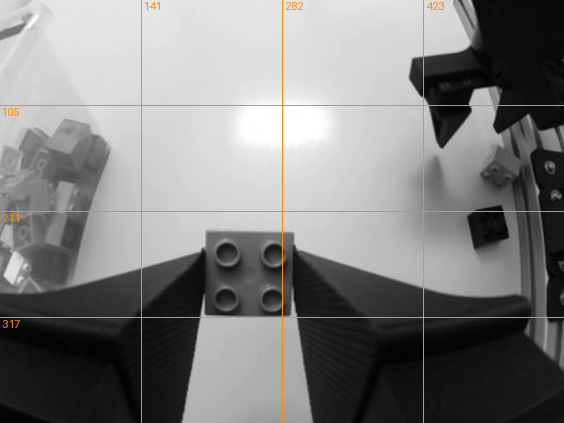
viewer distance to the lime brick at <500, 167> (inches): 9.9
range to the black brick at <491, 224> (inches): 9.7
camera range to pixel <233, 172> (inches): 11.6
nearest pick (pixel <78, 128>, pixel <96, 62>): pixel <78, 128>
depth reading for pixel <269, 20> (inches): 14.1
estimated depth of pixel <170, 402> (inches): 2.6
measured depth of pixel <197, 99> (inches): 12.7
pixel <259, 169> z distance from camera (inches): 11.6
